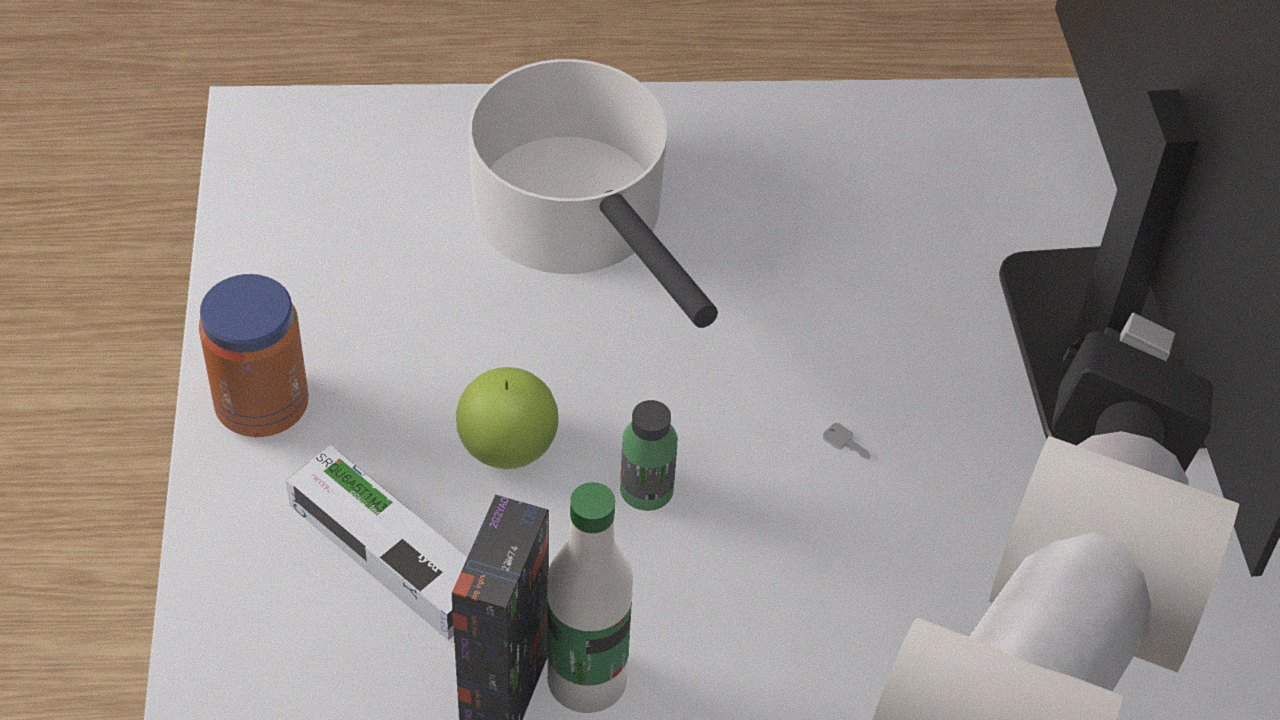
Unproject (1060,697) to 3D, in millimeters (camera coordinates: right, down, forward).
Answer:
(207, 166, 1065)

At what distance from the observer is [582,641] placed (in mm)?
1526

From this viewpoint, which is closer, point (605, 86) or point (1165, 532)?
point (1165, 532)

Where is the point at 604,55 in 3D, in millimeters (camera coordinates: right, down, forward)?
(-51, -438, 3118)

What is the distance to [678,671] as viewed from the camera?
162.9 cm

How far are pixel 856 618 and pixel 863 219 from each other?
417mm

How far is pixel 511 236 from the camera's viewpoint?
1854 millimetres

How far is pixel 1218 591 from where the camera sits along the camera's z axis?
5.548 ft

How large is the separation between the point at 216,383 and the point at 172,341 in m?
1.087

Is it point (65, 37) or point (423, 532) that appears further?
point (65, 37)

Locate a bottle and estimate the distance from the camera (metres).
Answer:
(589, 607), 1.494 metres

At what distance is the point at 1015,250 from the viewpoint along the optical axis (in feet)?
6.260

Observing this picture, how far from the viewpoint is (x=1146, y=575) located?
3.819 ft

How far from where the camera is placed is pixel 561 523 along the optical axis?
1.709 metres

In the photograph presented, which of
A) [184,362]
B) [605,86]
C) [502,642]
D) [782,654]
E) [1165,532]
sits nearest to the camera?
[1165,532]

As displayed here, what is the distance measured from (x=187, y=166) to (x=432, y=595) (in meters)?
1.476

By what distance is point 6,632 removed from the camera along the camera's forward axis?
2485 millimetres

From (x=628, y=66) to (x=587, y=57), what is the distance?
2.41 inches
